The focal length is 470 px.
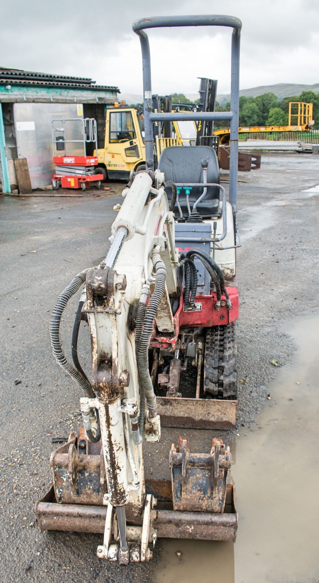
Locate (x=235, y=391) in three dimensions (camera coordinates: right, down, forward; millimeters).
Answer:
(625, 823, 3873)

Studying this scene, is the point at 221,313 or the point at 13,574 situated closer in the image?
the point at 13,574

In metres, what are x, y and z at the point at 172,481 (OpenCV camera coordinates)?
(0.07, 1.10, 2.74)

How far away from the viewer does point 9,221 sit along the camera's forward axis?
11.4m

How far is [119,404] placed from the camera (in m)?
2.10

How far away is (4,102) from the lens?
14305 mm

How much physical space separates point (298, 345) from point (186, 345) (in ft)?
4.76

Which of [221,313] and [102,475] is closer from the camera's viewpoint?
[102,475]

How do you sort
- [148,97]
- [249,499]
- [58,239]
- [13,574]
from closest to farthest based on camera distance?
[13,574] → [249,499] → [148,97] → [58,239]

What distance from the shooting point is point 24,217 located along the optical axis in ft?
39.0

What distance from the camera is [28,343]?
5.24m

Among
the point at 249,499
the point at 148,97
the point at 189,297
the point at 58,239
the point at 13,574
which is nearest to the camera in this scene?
the point at 13,574

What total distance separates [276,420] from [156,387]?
3.44 ft

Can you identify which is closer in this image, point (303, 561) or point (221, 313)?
point (303, 561)

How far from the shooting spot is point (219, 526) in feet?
8.77

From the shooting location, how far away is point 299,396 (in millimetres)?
4258

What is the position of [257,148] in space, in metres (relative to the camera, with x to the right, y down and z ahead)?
(5.67, -8.30, 27.38)

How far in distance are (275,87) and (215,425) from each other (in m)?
78.7

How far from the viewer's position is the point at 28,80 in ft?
50.5

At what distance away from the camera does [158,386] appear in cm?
414

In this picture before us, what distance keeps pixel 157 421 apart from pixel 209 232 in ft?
6.89

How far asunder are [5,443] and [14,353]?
145cm

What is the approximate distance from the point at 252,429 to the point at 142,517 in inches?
59.5
